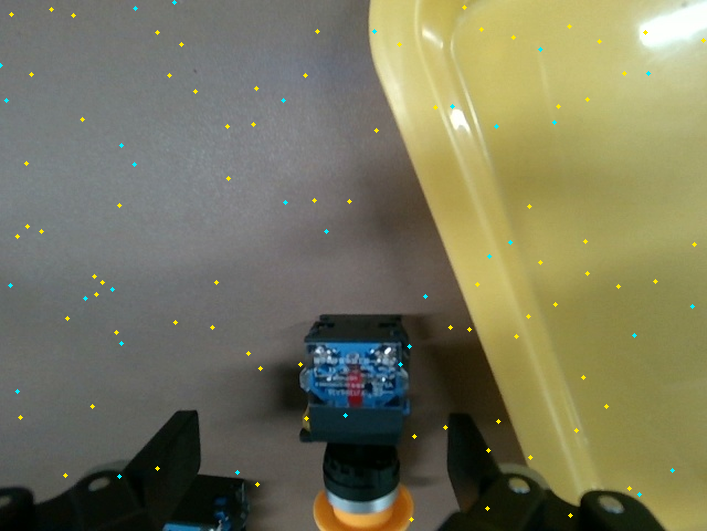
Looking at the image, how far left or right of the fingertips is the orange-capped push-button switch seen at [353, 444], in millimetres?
10 millimetres right

